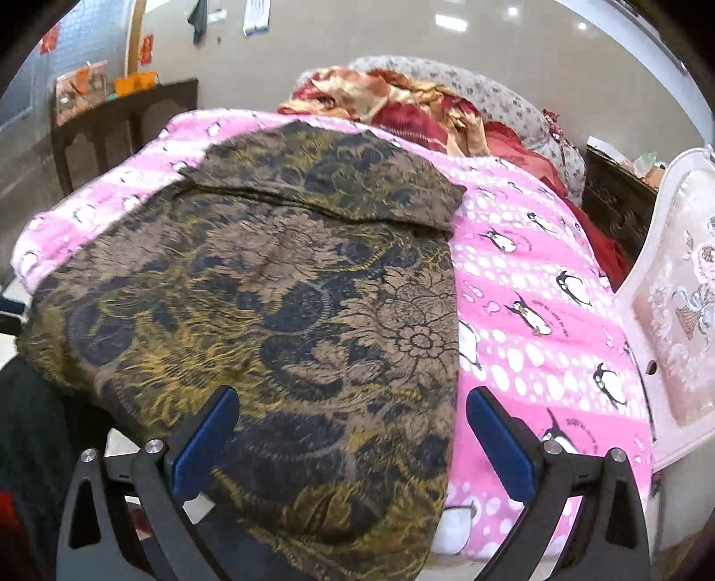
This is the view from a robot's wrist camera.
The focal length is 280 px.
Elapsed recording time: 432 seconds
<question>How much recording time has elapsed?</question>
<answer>The elapsed recording time is 432 seconds.</answer>
<question>farther from camera: the spot at pixel 195,330 than the spot at pixel 301,308?</question>
<answer>no</answer>
<question>What's the range from the camera to the pink penguin blanket at 536,313, in centimetres?</question>
<answer>~23.6 cm</answer>
<question>Of the spot at 492,98 and the spot at pixel 163,108, which lies nearer to the camera?</question>
<answer>the spot at 492,98</answer>
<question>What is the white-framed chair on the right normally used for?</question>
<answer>It is normally used for sitting on.</answer>
<question>So how far away from us is the spot at pixel 485,403 in this picture, in centimetres?</question>
<answer>~8.7 cm</answer>
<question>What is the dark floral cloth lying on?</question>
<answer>On a pink penguin-print sheet</answer>
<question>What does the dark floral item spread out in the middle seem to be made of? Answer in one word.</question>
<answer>Fabric</answer>
